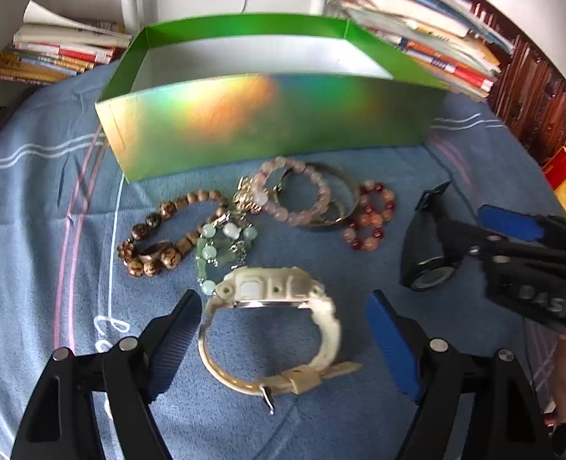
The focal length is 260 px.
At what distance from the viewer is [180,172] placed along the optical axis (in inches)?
7.10

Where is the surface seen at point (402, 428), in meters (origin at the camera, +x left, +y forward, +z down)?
(-0.068, 0.102, 0.113)

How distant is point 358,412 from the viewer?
108 mm

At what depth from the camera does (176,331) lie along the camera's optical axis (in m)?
0.09

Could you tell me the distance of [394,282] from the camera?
0.499ft

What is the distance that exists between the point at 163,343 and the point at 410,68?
0.30 m

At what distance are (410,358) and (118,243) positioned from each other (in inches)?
6.68

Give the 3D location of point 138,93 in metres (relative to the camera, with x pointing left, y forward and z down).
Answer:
(0.082, 0.114, -0.077)

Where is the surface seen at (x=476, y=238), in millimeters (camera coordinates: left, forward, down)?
(-104, 110, 5)

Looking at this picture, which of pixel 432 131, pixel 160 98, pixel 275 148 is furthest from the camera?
pixel 432 131

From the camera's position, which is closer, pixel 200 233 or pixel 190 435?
pixel 190 435

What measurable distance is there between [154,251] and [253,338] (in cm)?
7.5

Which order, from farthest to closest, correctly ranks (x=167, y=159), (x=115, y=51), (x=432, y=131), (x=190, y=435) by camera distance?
(x=115, y=51) > (x=432, y=131) > (x=167, y=159) > (x=190, y=435)

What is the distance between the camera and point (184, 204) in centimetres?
16.1

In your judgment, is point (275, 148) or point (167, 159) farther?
point (275, 148)

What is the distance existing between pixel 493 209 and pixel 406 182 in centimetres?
8.1

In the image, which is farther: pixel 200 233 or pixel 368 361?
pixel 200 233

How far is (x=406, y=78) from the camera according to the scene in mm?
216

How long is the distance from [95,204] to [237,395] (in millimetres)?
164

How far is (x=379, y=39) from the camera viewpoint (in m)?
0.23

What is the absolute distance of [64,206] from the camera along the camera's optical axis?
152mm

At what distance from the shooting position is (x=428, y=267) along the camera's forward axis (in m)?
0.13
